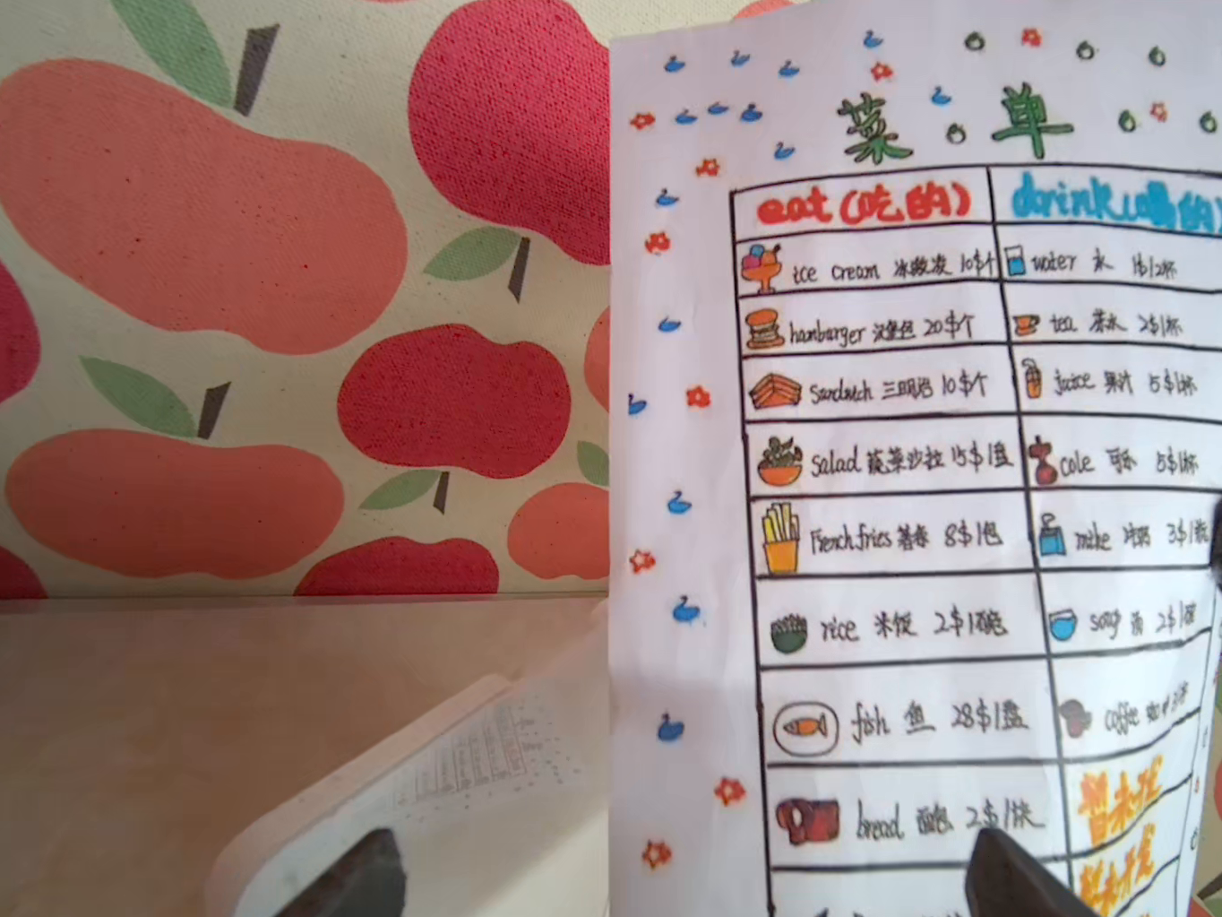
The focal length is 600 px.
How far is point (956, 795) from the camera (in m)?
0.137
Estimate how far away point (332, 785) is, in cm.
15.6
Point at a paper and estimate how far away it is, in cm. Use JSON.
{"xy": [946, 200], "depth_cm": 15.6}
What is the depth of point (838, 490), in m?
0.147
